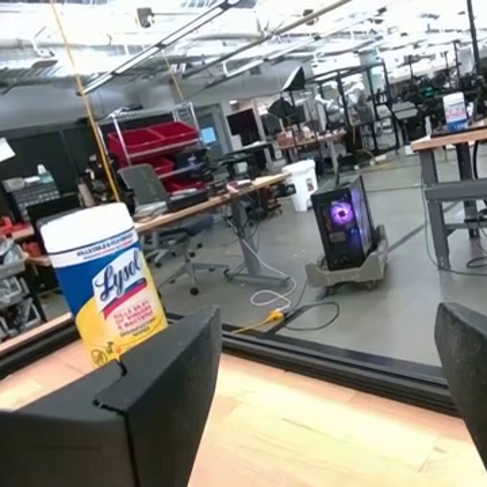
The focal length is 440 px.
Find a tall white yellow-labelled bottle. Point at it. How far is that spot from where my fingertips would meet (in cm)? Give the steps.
Where the fingertips would meet: pixel (328, 321), depth ≈ 10.9 cm
Tall white yellow-labelled bottle: pixel (91, 242), depth ≈ 50.3 cm
Ahead = object depth - fingertip depth = 50.3 - 10.9 = 39.4 cm
Right of the fingertips ≈ -23.2 cm
Down from the fingertips ≈ -2.3 cm
Total distance = √(ahead² + right² + down²) = √(39.4² + (-23.2)² + (-2.3)²) = 45.8 cm
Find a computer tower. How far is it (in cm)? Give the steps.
Pixel: (341, 207)
Edges: (336, 188), (355, 267)
Apparent size = √((355 - 336)² + (267 - 188)²) = 81 px
True size ≈ 47.8 cm
Distance from the camera = focal length · true size / apparent size = 440 · 47.8 / 81 = 259.7 cm
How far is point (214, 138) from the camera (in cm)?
482.0
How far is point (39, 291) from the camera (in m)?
2.379
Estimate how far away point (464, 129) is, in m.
1.950
